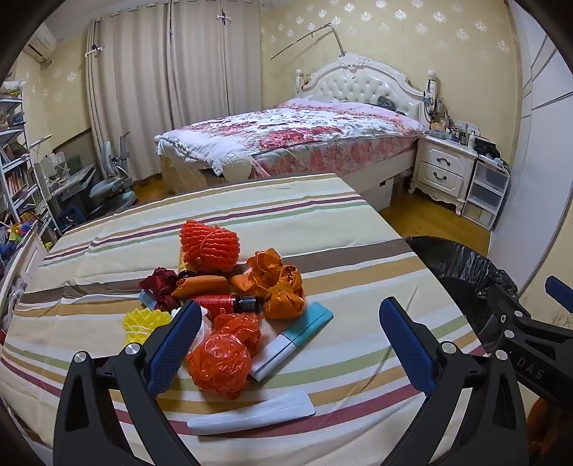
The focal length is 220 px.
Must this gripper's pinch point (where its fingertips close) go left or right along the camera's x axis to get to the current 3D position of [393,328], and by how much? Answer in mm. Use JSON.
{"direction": "right", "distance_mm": 49}

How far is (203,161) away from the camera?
29.67 inches

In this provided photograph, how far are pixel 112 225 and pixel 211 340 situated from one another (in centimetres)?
42.1

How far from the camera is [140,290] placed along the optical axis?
0.747 feet

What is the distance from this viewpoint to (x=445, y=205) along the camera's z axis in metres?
1.580

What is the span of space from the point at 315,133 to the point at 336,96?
6.036 feet

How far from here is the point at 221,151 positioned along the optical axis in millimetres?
691

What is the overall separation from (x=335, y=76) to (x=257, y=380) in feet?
9.375

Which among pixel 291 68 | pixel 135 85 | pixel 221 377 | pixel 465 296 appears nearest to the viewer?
pixel 221 377

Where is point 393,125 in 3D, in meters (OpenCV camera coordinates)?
(0.714, -0.795, 1.246)

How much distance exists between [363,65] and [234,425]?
2727mm

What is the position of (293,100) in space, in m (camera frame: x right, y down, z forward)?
(0.044, -1.720, 2.305)

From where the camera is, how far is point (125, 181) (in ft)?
5.672

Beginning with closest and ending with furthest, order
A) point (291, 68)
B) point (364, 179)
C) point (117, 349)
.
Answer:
point (117, 349) < point (364, 179) < point (291, 68)

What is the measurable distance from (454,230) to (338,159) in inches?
42.97

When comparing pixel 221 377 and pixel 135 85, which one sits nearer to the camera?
pixel 221 377

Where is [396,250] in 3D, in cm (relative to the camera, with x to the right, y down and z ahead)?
(13.8, 1.2, 26.1)

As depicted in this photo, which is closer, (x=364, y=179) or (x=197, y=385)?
(x=197, y=385)

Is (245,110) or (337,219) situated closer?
(337,219)

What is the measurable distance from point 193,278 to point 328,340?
139 millimetres

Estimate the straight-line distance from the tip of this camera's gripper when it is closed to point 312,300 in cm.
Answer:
8.8

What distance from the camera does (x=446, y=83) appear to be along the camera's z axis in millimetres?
1245

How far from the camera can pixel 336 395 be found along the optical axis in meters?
0.136

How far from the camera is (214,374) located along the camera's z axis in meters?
0.119

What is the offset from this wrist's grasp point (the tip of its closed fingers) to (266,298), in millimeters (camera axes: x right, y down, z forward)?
(-21, 17, 66)

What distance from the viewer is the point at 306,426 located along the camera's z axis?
118mm

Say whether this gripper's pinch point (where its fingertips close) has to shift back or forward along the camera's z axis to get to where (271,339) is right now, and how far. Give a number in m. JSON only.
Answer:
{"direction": "forward", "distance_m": 0.051}
